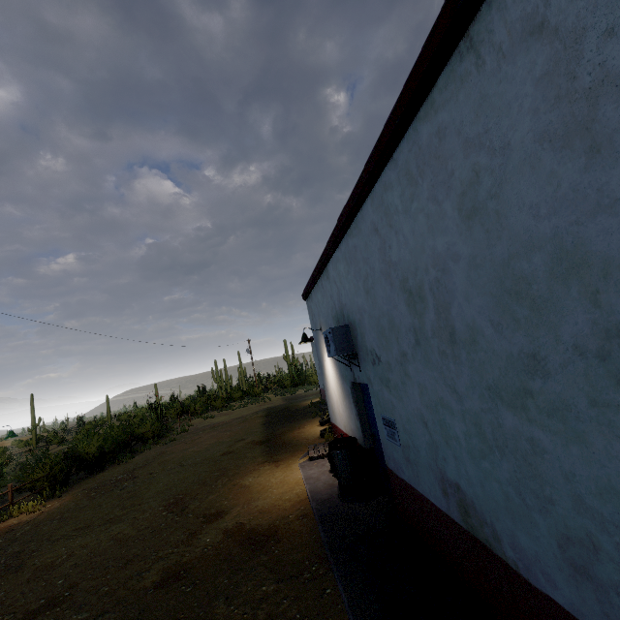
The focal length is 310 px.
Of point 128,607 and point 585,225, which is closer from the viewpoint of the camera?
point 585,225

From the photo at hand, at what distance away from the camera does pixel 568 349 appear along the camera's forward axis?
71.7 inches

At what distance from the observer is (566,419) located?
1.91 metres

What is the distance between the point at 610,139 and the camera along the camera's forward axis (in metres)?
1.44

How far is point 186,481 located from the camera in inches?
366

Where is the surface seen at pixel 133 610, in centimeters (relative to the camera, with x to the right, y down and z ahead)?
(-244, 415, 427)

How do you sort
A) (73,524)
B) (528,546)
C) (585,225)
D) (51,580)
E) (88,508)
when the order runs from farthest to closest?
(88,508)
(73,524)
(51,580)
(528,546)
(585,225)

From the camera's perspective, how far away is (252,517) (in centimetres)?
629

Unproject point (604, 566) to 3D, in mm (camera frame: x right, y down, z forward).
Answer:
(1745, 1521, 1840)

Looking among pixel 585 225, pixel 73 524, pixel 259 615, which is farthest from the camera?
pixel 73 524

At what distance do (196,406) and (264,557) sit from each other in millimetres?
28723

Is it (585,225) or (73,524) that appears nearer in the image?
(585,225)

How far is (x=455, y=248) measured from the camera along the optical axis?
2631mm

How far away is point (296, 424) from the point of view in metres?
14.6

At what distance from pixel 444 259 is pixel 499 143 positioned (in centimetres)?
100

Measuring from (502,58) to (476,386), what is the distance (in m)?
2.35

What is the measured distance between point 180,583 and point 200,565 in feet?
1.33

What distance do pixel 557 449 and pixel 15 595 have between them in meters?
8.43

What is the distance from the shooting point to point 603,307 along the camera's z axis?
63.0 inches

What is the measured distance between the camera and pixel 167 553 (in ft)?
18.2

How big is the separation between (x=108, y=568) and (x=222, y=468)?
14.8ft

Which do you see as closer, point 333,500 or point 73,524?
point 333,500

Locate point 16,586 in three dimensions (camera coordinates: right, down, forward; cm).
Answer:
(-530, 500, 560)
